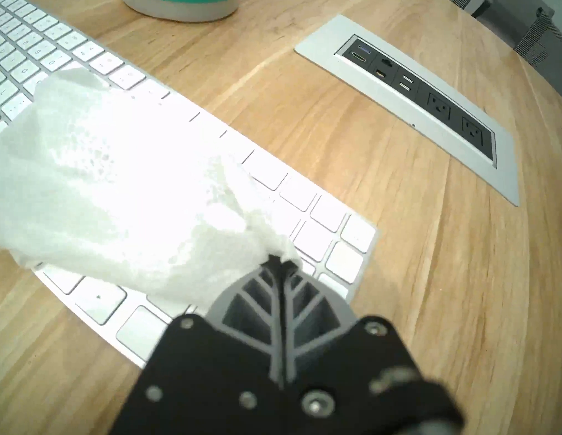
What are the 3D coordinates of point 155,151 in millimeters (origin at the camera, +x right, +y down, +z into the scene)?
(-63, -33, 129)

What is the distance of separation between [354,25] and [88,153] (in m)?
0.292

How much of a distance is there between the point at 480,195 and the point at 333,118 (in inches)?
5.42

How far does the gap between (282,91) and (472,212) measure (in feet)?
0.557

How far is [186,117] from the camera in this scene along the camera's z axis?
5.55 inches

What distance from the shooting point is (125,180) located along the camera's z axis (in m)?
0.119

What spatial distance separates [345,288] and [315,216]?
39 millimetres

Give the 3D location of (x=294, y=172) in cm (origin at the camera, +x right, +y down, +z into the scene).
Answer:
(0.8, -2.5, 14.7)

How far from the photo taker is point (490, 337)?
5.90 inches

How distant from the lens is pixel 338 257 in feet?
0.439

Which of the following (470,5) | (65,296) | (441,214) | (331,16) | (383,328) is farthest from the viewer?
(470,5)

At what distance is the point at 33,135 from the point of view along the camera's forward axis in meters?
0.107

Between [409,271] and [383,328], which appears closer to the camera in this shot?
[383,328]

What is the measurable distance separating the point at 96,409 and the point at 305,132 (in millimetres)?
179

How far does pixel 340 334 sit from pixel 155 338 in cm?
7.4

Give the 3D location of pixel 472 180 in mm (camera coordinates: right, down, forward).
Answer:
(160, -29, 208)

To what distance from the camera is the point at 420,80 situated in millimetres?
254

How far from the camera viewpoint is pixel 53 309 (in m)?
0.096

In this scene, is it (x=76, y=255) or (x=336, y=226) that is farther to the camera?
(x=336, y=226)

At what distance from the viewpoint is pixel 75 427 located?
8.1 cm

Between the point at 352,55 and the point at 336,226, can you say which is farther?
the point at 352,55

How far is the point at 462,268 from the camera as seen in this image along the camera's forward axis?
16.5 centimetres

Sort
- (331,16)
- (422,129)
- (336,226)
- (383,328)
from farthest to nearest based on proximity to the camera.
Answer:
(331,16) > (422,129) > (336,226) > (383,328)
